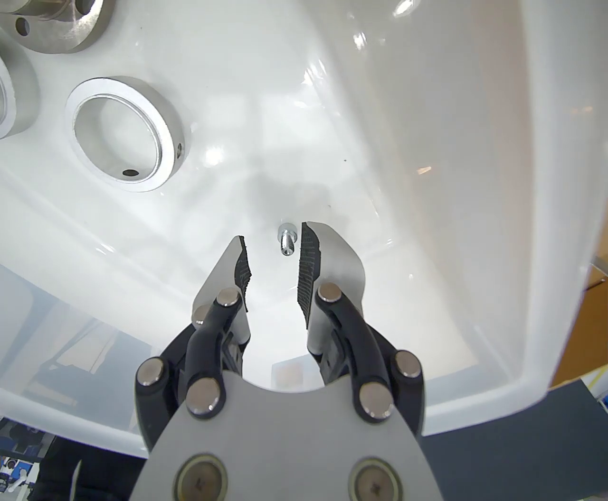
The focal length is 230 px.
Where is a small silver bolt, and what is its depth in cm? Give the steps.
Pixel: (286, 244)
Edges: (287, 223), (287, 256)
Size in the image = 256 - 223 = 33 px
Real size ≈ 2.1 cm
Distance = focal length × real size / size in the image = 230 × 2.1 / 33 = 14.6 cm
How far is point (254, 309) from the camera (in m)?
0.198
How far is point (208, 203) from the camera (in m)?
0.133
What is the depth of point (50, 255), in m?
0.159
